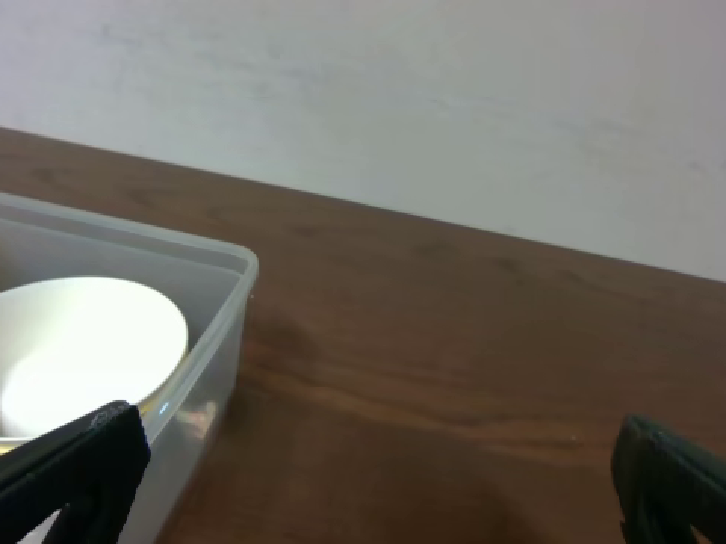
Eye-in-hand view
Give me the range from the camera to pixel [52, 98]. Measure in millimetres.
Estimated at 606 mm.
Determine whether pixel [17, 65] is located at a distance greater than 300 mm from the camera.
yes
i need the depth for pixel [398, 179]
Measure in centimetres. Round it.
Approximately 59 cm.
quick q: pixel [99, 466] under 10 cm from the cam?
yes
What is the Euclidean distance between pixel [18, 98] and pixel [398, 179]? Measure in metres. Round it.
Straight line: 0.48 m.
